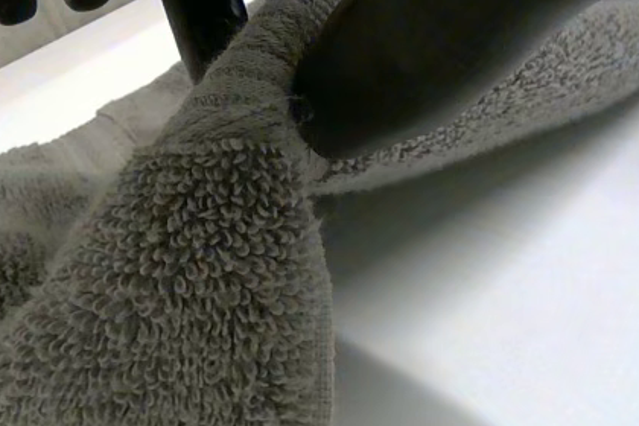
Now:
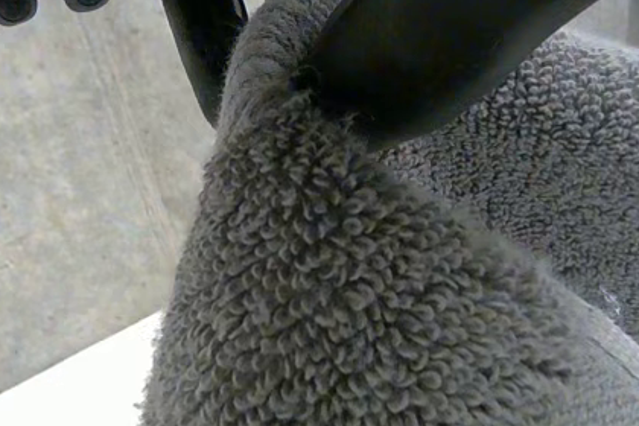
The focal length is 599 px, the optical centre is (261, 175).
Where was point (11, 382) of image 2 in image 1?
out of view
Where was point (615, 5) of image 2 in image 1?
out of view
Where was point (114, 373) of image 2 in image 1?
out of view
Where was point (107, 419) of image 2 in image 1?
out of view
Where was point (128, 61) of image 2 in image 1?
out of view
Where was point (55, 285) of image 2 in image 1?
out of view
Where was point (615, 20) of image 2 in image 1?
out of view
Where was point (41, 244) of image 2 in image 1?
out of view
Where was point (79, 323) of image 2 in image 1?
out of view
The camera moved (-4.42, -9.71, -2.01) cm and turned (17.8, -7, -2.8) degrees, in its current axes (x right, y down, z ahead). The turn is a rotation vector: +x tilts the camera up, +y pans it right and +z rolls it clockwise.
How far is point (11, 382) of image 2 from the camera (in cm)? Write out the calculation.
In image 1: out of view, so can't triangulate
Depth ≈ 62.7 cm
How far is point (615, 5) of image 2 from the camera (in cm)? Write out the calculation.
In image 1: out of view, so can't triangulate
Depth ≈ 121.0 cm
